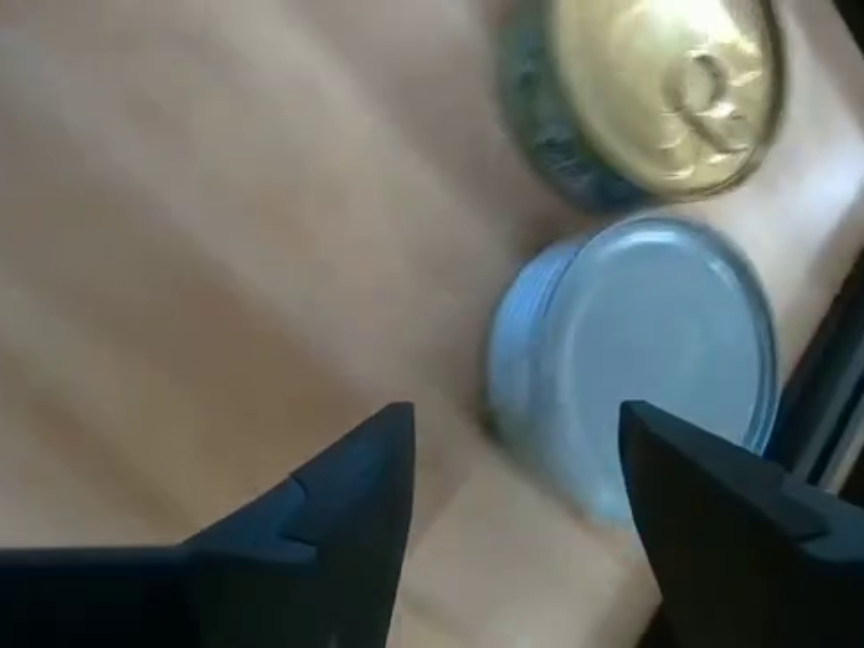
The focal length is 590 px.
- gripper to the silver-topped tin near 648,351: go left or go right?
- right
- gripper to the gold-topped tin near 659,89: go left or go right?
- right
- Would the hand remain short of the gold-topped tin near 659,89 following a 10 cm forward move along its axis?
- no
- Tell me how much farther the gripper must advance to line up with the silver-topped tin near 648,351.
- 49 mm
